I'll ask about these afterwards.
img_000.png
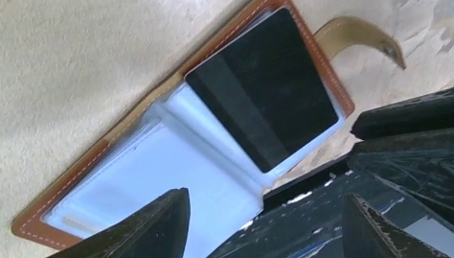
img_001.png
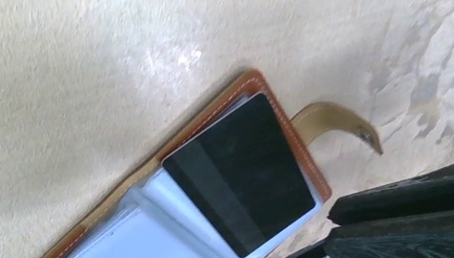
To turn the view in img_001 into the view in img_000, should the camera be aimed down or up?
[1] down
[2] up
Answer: [1] down
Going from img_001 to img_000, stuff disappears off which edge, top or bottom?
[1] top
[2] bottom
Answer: [1] top
